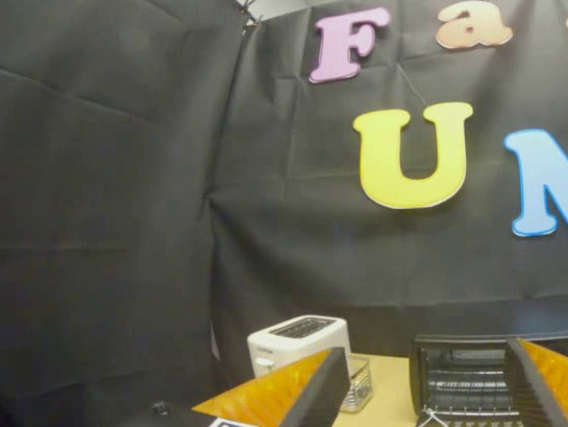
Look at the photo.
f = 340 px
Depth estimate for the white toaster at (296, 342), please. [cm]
58 centimetres
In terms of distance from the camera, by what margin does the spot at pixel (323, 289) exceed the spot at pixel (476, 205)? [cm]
19 centimetres
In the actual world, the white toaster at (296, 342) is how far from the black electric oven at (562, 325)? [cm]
47 centimetres
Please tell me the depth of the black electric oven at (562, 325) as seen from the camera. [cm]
36 centimetres
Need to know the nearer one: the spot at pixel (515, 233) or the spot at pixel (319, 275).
The spot at pixel (515, 233)
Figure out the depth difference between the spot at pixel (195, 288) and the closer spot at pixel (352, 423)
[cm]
49 centimetres
